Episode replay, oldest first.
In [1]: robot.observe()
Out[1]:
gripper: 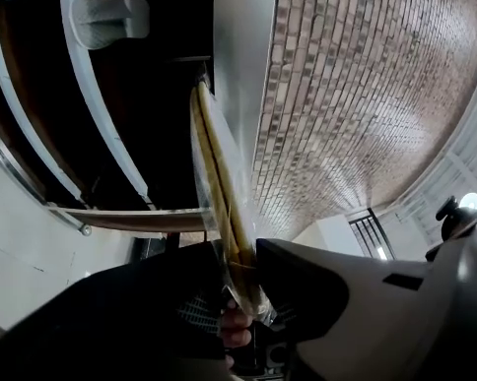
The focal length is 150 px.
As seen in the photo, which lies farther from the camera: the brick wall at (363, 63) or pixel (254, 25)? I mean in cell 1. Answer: The brick wall at (363, 63) is deeper.
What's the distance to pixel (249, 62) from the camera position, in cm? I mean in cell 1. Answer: It's 15.4 centimeters away.
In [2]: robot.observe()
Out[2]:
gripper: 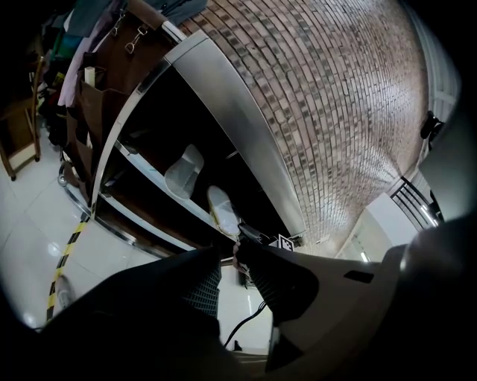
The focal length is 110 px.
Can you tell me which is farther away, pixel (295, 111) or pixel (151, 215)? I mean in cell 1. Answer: I think pixel (295, 111).
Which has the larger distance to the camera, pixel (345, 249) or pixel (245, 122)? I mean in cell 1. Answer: The farther one is pixel (345, 249).
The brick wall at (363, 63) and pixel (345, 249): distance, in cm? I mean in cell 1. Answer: The distance is about 247.2 centimeters.
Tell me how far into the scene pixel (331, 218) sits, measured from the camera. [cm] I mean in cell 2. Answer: Roughly 139.5 centimeters.
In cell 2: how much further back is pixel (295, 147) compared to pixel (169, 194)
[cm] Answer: 42.2 centimeters farther.
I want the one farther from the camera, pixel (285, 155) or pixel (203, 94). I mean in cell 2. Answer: Pixel (285, 155) is further.
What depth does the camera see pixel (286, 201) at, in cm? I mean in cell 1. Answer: Roughly 161.2 centimeters.
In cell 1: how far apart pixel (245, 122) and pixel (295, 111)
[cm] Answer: About 68.3 centimeters apart.
